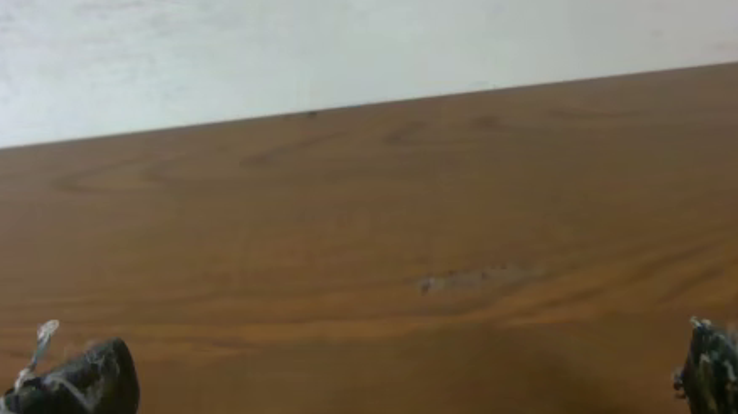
1. Based on this photo, what's the distance between the spot at <418, 29> and the spot at <42, 371>?
[1] 14.7 cm
[2] 43.1 cm
[3] 25.2 cm
[4] 73.8 cm
[2] 43.1 cm
2. How much extra depth does the spot at <66, 185> have over the spot at <464, 305>?
[1] 20.5 cm
[2] 12.9 cm
[1] 20.5 cm
3. Quick check: how far is the spot at <721, 66> from the spot at <182, 88>?
[1] 21.2 cm
[2] 58.9 cm
[3] 98.3 cm
[4] 35.3 cm
[2] 58.9 cm
